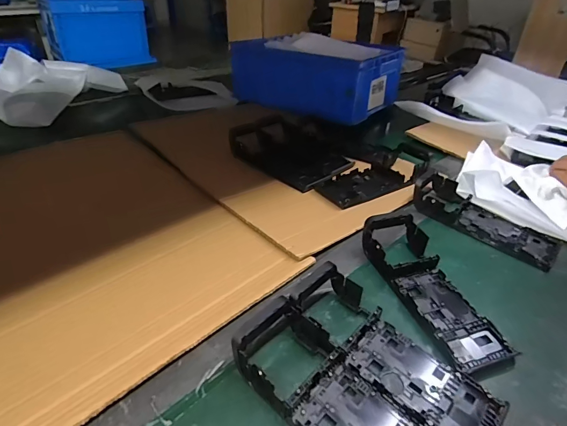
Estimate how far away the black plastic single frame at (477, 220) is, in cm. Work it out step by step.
Edge pixels: (415, 185), (555, 259)
Real span: about 24.9 cm
Span in pixels = sqrt((555 - 415)^2 + (259 - 185)^2) = 158 px
Focal length: about 370 px
Depth = focal length * real span / span in pixels = 370 * 24.9 / 158 = 58.3 cm
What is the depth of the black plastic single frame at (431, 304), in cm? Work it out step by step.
Edge pixels: (372, 216), (491, 369)
Real span: about 23.3 cm
Span in pixels = sqrt((491 - 372)^2 + (369 - 216)^2) = 194 px
Depth = focal length * real span / span in pixels = 370 * 23.3 / 194 = 44.4 cm
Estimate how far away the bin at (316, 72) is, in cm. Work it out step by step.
Edge pixels: (231, 61), (398, 89)
Real span: about 44.9 cm
Span in pixels = sqrt((398 - 231)^2 + (89 - 61)^2) = 169 px
Depth = focal length * real span / span in pixels = 370 * 44.9 / 169 = 98.3 cm
